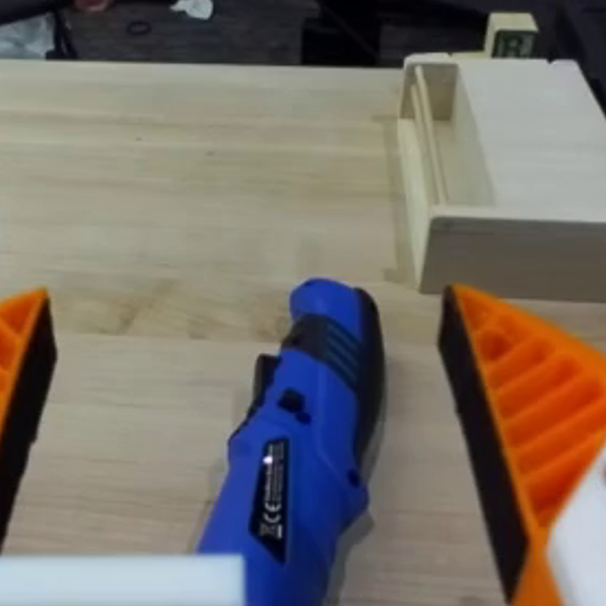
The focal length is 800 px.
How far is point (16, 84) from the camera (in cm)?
62.3
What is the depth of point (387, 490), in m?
0.333
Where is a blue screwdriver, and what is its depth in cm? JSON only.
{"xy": [293, 451], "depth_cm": 29.9}
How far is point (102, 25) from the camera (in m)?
2.959
